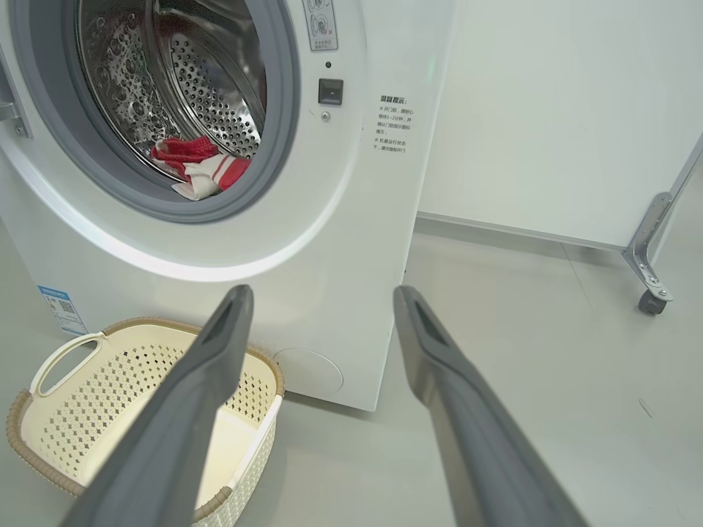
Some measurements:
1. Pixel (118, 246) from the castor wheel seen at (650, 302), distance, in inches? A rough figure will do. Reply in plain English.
The straight-line distance between pixel (118, 246) and the castor wheel seen at (650, 302) is 41 inches.
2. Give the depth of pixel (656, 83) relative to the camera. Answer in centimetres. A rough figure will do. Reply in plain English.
Pixel (656, 83) lies at roughly 73 centimetres from the camera.
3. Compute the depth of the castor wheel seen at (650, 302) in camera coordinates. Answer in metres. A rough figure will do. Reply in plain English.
The z-distance from the camera to the castor wheel seen at (650, 302) is 0.84 metres.
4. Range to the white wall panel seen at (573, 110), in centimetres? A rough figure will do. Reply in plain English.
The range from the camera to the white wall panel seen at (573, 110) is 79 centimetres.
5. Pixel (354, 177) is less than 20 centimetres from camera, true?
no
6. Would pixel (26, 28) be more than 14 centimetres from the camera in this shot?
yes
